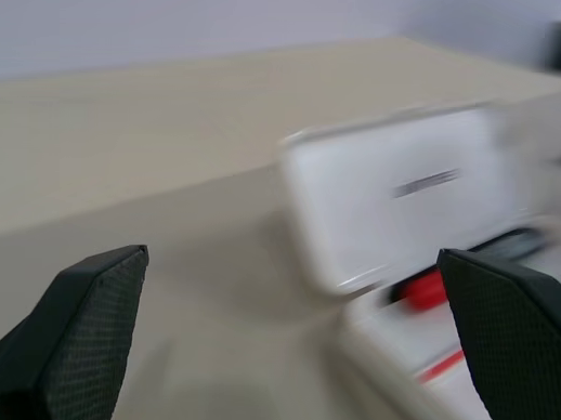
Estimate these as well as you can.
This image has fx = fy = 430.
Find the depth of the spot at (340, 392).
A. 0.115 m
B. 0.185 m
B
Straight-line distance, the spot at (412, 202) to the spot at (382, 378)?
A. 0.048 m
B. 0.105 m
C. 0.022 m
D. 0.228 m
B
Verify: the spot at (104, 416) has smaller depth from the camera than the spot at (412, 202).
A. No
B. Yes
B
Need the camera-distance difference: the spot at (308, 158) minus the spot at (382, 378).
A. 0.025 m
B. 0.035 m
B
